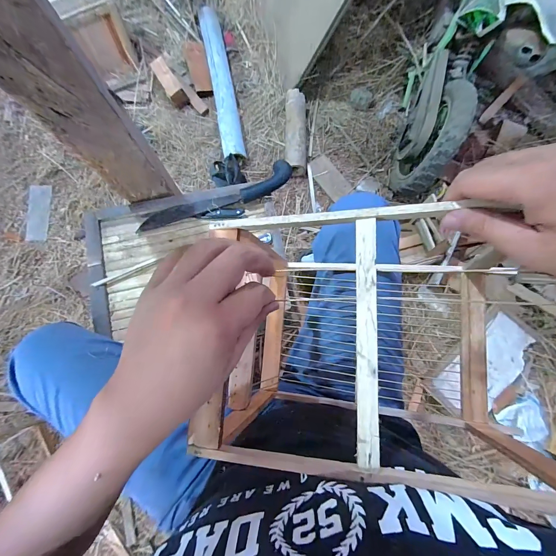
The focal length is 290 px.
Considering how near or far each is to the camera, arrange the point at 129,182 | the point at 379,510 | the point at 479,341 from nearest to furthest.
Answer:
1. the point at 379,510
2. the point at 479,341
3. the point at 129,182

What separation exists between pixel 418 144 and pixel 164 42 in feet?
3.67

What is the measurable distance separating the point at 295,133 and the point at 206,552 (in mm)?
1123

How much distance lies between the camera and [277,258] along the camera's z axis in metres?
0.42

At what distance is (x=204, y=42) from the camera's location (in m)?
1.17

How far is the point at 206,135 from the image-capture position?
3.718 ft

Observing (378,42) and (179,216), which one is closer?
(179,216)

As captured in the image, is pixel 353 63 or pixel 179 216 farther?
pixel 353 63

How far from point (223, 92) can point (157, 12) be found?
22.14 inches

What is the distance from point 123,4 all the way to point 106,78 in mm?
456

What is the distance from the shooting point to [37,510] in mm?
228

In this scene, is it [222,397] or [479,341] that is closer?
[222,397]

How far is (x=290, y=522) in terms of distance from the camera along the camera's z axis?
0.619ft

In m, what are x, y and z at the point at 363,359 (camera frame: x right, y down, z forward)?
(0.068, 0.065, 0.230)

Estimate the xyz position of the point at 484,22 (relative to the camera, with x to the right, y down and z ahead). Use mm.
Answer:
(510, -630, 715)

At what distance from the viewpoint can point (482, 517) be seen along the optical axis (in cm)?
16.7

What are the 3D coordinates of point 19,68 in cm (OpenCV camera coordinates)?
(-30.5, -24.7, 34.3)

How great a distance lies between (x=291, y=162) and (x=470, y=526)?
1.06 m

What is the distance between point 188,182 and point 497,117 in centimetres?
115.8

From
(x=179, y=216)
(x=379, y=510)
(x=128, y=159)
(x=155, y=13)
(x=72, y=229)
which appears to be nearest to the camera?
(x=379, y=510)

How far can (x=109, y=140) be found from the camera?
18.79 inches

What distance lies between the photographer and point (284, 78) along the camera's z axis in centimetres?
115.5

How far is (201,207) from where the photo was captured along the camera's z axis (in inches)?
25.78
